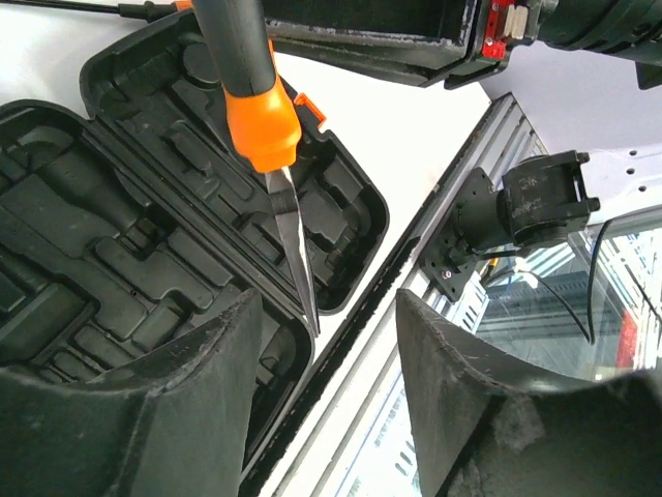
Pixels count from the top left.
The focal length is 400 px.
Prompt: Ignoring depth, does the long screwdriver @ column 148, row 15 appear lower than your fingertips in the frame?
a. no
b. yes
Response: a.

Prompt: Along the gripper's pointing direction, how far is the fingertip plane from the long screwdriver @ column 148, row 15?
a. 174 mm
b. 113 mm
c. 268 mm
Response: c.

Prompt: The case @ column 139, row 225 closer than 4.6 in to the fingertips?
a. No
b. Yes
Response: a.

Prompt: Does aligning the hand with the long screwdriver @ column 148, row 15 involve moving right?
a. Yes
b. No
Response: b.

